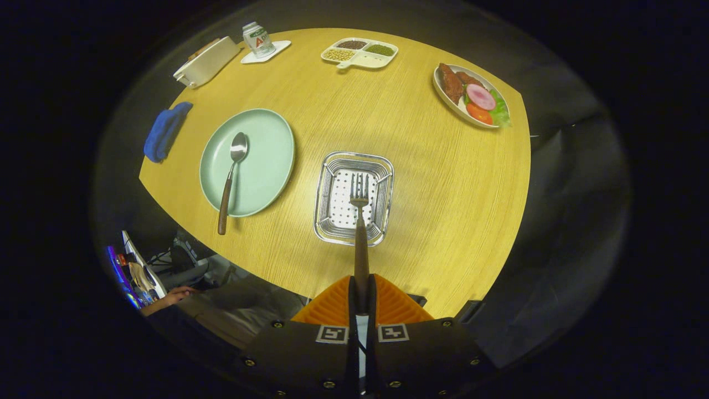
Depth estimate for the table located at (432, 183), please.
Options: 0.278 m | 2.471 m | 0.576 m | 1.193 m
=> 0.278 m
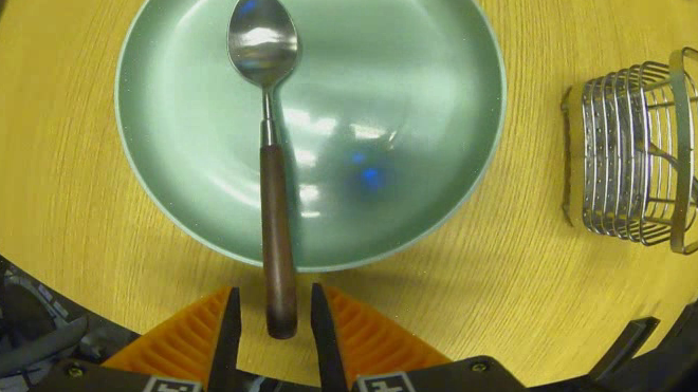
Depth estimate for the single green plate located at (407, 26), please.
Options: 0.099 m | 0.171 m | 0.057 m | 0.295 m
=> 0.171 m
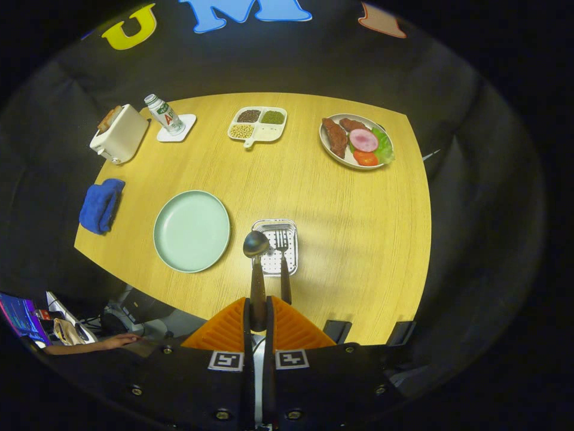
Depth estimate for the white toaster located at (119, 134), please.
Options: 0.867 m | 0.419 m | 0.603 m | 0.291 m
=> 0.419 m
